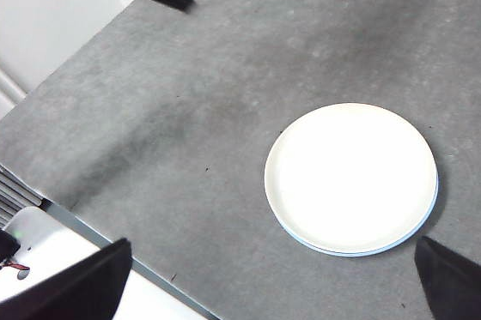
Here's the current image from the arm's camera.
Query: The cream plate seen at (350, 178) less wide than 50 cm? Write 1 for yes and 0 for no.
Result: 1
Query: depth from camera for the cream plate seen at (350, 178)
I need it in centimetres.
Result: 48.8 cm
